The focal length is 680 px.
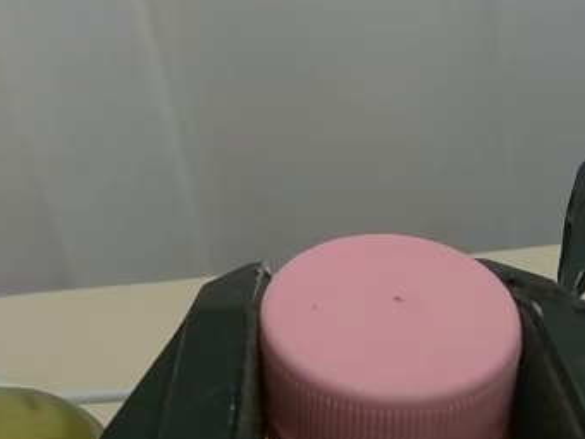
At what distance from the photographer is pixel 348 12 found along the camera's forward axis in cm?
76.2

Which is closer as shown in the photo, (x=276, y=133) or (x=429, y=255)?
(x=429, y=255)

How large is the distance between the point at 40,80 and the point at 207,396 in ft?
2.651

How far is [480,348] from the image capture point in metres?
0.072

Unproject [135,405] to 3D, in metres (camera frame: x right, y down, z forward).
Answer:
(-0.015, 0.018, 0.066)

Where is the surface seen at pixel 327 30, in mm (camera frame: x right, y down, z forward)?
(41, -215, 769)

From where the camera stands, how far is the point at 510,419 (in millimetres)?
77

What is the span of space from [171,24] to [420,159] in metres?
0.331

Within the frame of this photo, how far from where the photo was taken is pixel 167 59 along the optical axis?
2.591ft

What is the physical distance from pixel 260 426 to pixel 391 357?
1.6cm

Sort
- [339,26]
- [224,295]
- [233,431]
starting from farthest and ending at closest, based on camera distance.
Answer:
[339,26] → [224,295] → [233,431]

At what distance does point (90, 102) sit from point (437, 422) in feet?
2.622

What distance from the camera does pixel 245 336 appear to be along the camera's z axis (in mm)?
73

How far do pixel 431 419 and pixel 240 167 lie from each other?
781mm

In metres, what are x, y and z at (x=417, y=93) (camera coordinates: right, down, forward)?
(0.146, -0.147, 0.787)

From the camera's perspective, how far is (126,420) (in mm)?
65

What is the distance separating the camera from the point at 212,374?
2.66 inches

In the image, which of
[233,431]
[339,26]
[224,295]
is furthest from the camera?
[339,26]

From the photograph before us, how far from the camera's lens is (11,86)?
2.623ft

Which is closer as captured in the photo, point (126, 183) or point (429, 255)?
point (429, 255)

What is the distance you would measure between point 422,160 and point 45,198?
1.544 feet

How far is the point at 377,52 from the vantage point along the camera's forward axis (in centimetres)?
77.5
